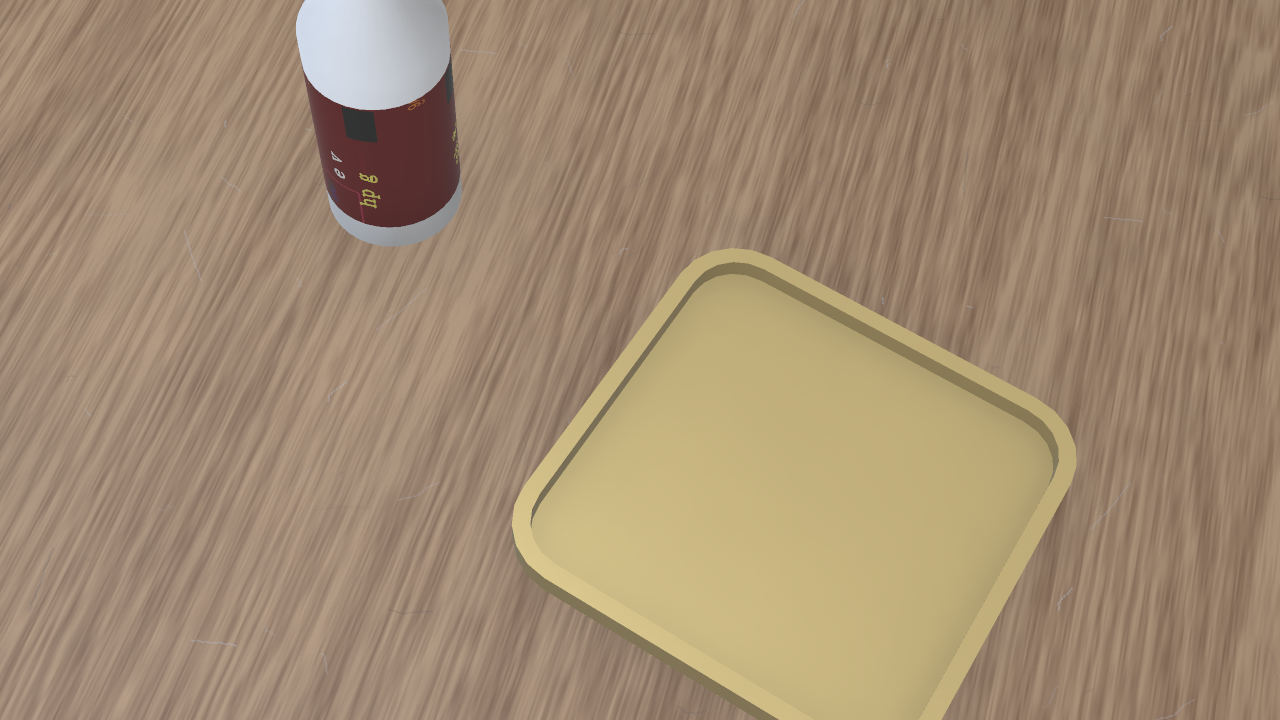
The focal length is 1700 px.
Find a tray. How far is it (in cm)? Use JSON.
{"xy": [795, 498], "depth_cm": 69.2}
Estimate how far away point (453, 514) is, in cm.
68.5
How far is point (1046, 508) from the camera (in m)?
0.684
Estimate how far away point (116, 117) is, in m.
0.777
